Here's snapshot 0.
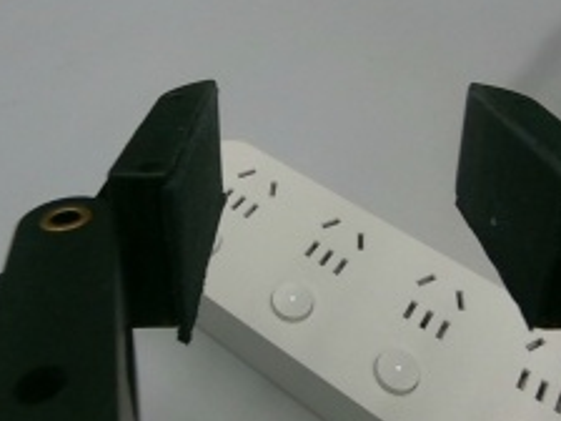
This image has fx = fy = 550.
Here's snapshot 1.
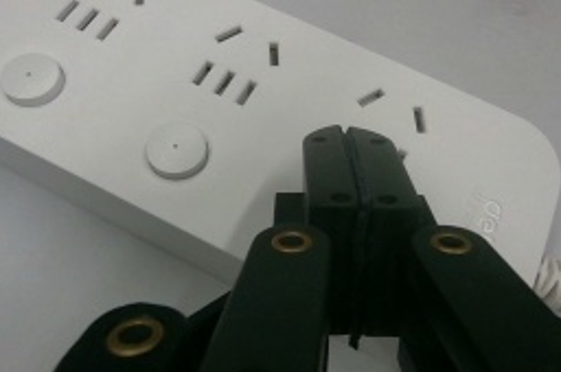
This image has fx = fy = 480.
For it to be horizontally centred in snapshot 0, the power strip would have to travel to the left.
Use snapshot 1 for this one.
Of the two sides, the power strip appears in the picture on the left.
